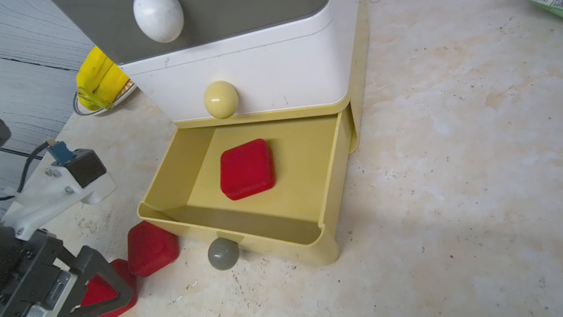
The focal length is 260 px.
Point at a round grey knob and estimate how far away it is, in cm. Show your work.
Location: (222, 253)
Edge pixels: (208, 250), (238, 259)
Size in pixels = sqrt((238 - 208)^2 + (259 - 250)^2) = 31 px
Real size ≈ 2.8 cm
Distance from the camera = focal length * real size / size in pixels = 260 * 2.8 / 31 = 23.5 cm
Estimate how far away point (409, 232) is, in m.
0.225
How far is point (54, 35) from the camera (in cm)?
59.4
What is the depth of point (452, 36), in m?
0.300
